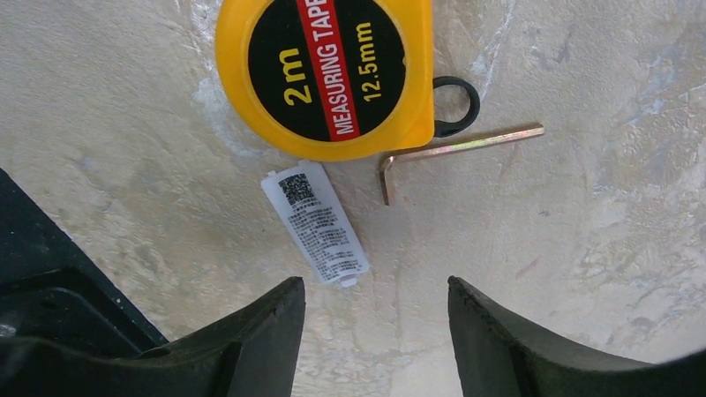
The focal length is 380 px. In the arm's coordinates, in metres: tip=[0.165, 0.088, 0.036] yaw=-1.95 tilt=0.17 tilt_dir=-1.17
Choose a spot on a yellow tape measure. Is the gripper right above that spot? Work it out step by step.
Yellow tape measure: pixel (326, 61)
Where the gripper would land: (369, 240)
Error right in the image ≈ -0.012 m
Error up in the image ≈ 0.084 m
Image right, in the arm's axes = (cos(yaw), sin(yaw)) = (cos(-1.95), sin(-1.95)) = (-0.370, -0.929)
Image up, in the arm's axes = (-sin(yaw), cos(yaw)) = (0.929, -0.370)
Move = error right × image right + error up × image up = -0.012 × (-0.370, -0.929) + 0.084 × (0.929, -0.370) = (0.082, -0.020) m
Target = tip + move = (0.165, 0.088) + (0.082, -0.020) = (0.247, 0.068) m
Length of the move = √(0.082² + (-0.020)²) = 0.084 m
Lined up (within 0.02 m)? 0.084 ≥ 0.02, so no
